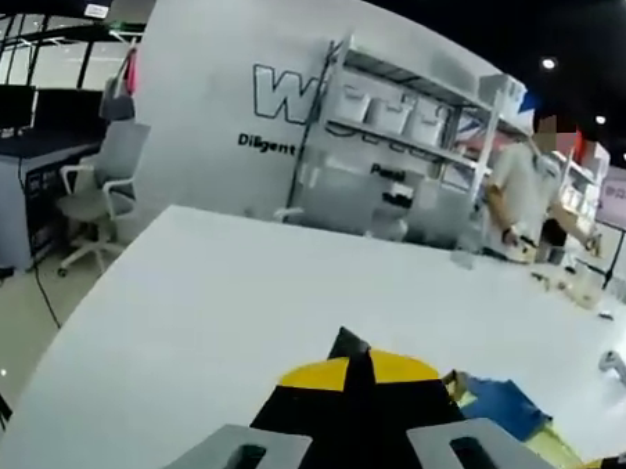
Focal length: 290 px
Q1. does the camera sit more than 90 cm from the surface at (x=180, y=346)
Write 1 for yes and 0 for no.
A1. 0

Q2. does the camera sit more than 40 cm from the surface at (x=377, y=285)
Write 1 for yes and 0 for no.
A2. 1

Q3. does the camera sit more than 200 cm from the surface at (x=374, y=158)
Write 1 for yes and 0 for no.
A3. 1

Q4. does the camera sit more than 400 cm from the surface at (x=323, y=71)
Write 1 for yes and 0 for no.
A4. 0

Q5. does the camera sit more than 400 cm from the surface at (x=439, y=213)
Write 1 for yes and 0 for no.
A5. 0

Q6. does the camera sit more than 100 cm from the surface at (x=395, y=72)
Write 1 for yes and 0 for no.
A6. 1

